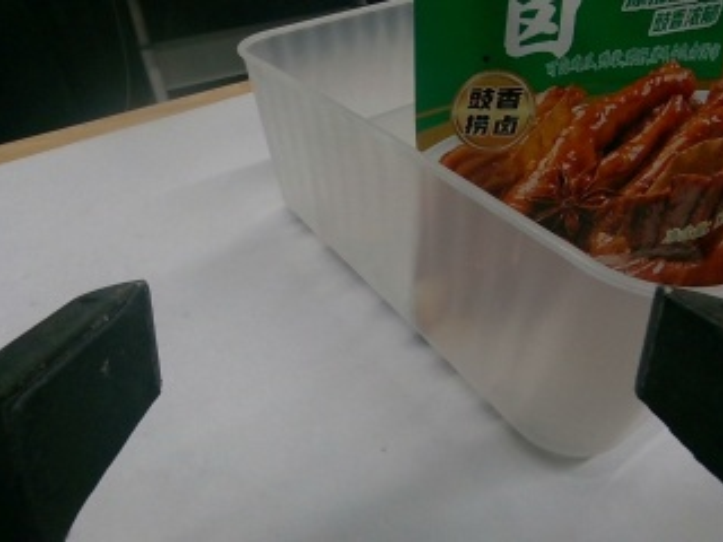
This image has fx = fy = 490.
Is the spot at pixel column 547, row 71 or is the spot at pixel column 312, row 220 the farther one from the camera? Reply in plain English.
Of the spot at pixel column 547, row 71 and the spot at pixel column 312, row 220, the one farther from the camera is the spot at pixel column 312, row 220.
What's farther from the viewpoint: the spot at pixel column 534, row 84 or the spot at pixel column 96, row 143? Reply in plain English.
Between the spot at pixel column 534, row 84 and the spot at pixel column 96, row 143, the object deeper in the scene is the spot at pixel column 96, row 143.
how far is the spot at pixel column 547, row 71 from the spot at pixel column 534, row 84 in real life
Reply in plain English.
The spot at pixel column 534, row 84 and the spot at pixel column 547, row 71 are 0.6 cm apart.
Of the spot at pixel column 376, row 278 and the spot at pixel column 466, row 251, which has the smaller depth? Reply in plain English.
Looking at the spot at pixel column 376, row 278 and the spot at pixel column 466, row 251, the camera sits closer to the spot at pixel column 466, row 251.
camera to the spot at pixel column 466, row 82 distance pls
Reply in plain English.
The z-distance from the camera to the spot at pixel column 466, row 82 is 16.8 cm.
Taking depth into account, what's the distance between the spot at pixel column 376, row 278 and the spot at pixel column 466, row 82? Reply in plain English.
Straight-line distance, the spot at pixel column 376, row 278 to the spot at pixel column 466, row 82: 9.3 cm.
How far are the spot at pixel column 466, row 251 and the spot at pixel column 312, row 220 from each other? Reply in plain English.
A string stretched from the spot at pixel column 466, row 251 to the spot at pixel column 312, row 220 would measure 12.1 cm.
